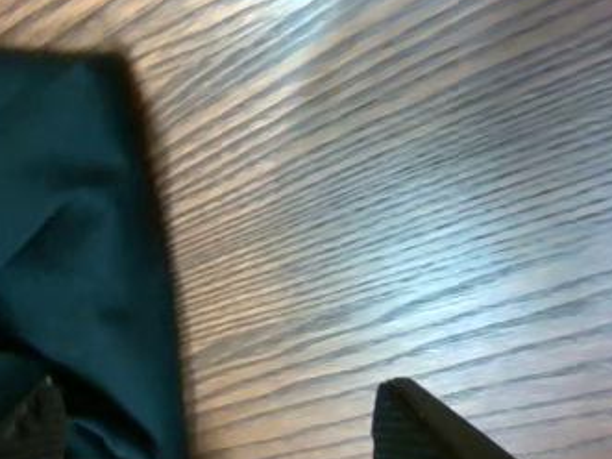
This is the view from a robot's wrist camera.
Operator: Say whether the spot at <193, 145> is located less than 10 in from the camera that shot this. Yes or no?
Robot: Yes.
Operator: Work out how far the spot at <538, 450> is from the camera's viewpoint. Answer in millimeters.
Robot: 213 mm.
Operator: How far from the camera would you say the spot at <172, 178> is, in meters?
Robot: 0.19 m.
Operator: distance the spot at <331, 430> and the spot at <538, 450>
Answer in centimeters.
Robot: 7 cm.
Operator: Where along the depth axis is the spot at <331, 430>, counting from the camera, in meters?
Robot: 0.23 m.
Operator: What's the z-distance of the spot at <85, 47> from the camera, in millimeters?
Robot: 169 mm.
